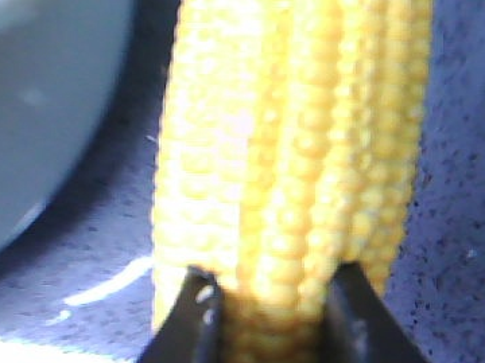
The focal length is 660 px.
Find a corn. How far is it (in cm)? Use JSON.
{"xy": [291, 123], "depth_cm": 9.5}
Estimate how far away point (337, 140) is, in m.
0.10
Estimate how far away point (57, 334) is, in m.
0.24
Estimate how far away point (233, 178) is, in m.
0.10
